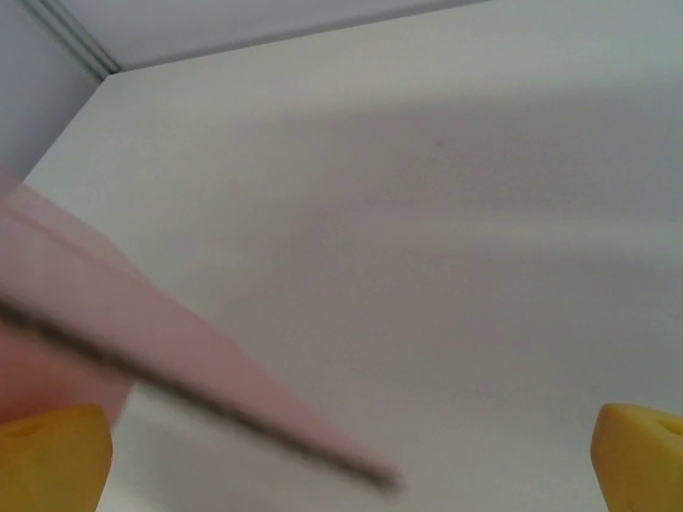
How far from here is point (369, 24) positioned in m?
0.498

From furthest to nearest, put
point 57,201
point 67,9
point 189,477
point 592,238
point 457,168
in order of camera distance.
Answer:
point 67,9 → point 57,201 → point 457,168 → point 189,477 → point 592,238

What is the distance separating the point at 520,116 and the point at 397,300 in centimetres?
15.9

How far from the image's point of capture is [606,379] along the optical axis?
0.757ft

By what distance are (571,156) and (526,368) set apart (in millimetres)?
142

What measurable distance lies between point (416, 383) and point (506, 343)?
5.3 cm

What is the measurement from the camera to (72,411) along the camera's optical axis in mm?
87

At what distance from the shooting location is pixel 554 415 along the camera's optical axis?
0.233m

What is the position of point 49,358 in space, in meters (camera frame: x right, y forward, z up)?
(-0.055, 0.095, -0.019)

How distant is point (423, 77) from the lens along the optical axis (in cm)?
41.3

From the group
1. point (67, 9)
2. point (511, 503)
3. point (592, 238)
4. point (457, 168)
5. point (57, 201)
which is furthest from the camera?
point (67, 9)

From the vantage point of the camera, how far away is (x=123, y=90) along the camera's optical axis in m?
0.699

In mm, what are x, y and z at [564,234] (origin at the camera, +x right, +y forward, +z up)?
(128, 279, 12)

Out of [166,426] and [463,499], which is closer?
[463,499]

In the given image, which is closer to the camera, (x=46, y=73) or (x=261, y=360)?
(x=261, y=360)

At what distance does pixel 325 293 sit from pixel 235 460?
11.5 cm

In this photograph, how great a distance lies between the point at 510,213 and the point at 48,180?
23.52 inches

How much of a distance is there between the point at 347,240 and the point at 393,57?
0.662 ft

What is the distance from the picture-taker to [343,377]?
11.58 inches

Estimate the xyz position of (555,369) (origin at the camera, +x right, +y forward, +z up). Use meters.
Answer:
(0.106, 0.243, -0.056)

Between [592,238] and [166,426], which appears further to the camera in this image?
[166,426]

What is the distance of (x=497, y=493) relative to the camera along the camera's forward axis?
226 millimetres

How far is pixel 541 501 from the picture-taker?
0.217 meters
